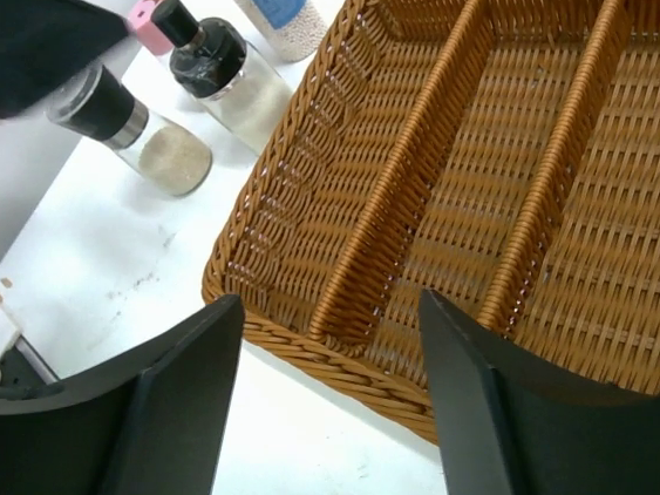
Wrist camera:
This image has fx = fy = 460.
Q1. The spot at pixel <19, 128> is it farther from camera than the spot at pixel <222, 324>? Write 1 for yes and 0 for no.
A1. 1

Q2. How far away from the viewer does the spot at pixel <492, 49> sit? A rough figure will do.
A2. Approx. 13 inches

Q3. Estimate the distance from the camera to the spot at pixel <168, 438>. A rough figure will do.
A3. Approx. 4 inches

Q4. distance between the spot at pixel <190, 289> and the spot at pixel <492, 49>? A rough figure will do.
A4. Approx. 12 inches

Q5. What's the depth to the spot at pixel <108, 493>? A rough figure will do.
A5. Approx. 3 inches

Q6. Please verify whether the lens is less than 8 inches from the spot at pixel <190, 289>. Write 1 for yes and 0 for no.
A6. 0

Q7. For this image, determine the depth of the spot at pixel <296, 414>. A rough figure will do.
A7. Approx. 12 inches

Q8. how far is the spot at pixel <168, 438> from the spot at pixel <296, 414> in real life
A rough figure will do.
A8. Approx. 9 inches

